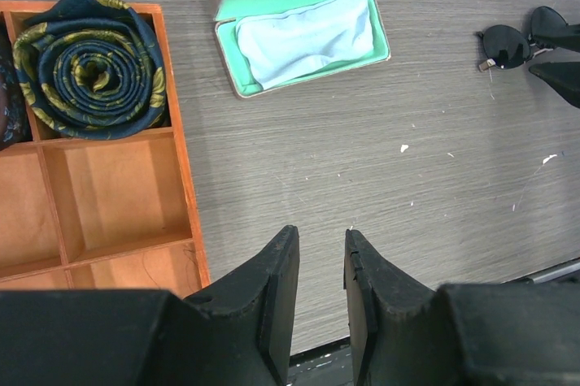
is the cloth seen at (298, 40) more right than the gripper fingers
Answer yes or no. No
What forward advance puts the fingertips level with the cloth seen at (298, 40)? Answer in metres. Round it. 0.23
